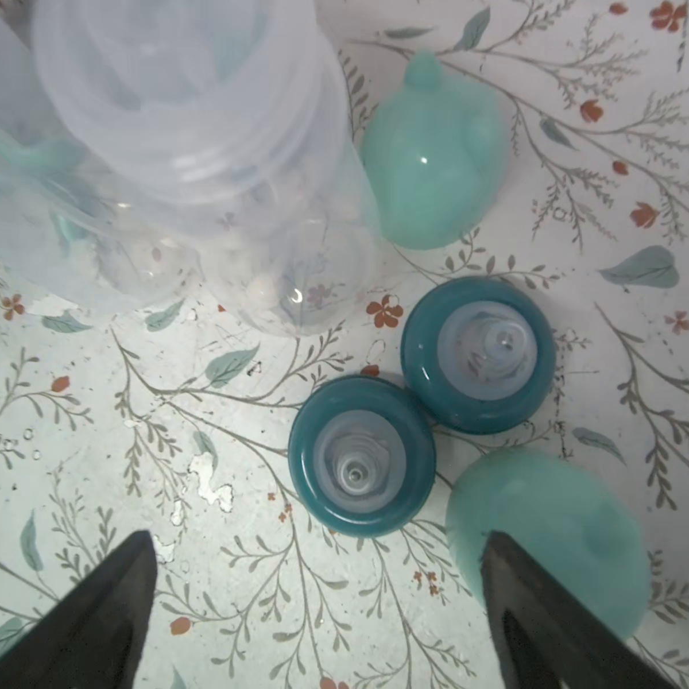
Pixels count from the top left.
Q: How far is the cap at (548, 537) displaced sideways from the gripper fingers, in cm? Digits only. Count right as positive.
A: 8.0
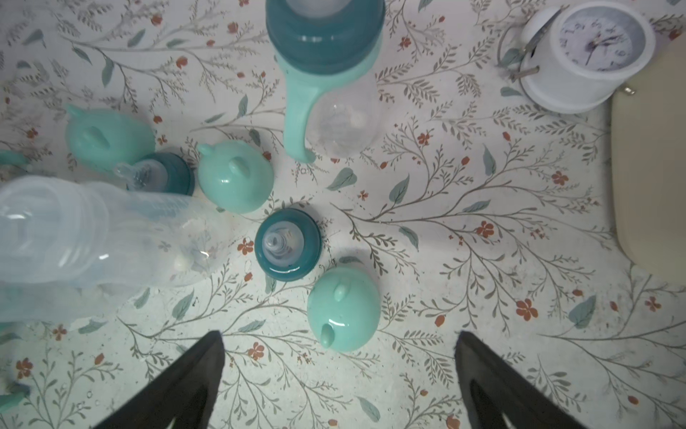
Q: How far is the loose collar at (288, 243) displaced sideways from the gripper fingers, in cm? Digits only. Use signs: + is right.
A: -5.0
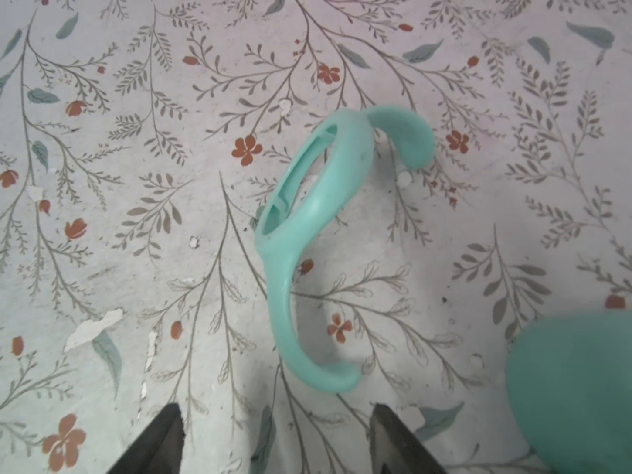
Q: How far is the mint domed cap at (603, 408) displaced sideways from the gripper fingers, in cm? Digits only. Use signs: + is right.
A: 11.0
